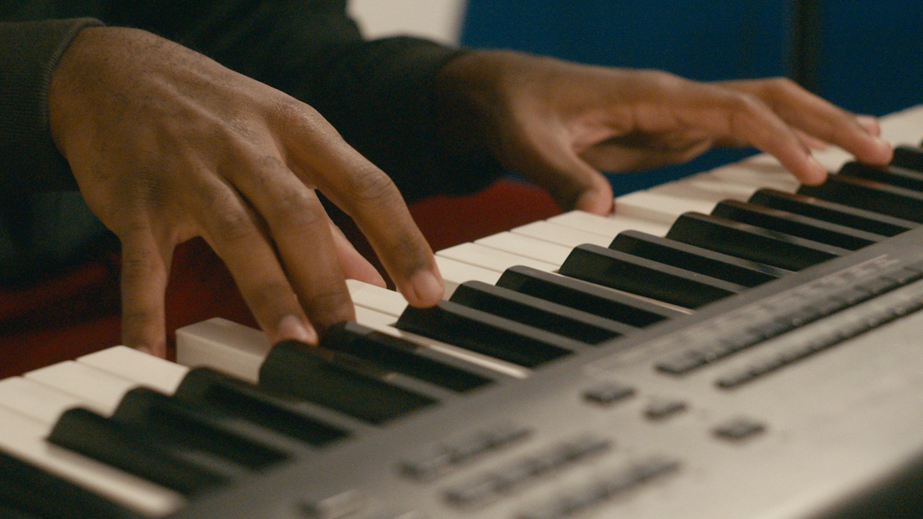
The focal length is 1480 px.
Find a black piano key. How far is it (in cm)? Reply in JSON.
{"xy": [487, 334], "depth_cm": 57.2}
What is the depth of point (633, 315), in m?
0.587
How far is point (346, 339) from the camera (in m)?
0.569
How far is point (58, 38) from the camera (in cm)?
66.9
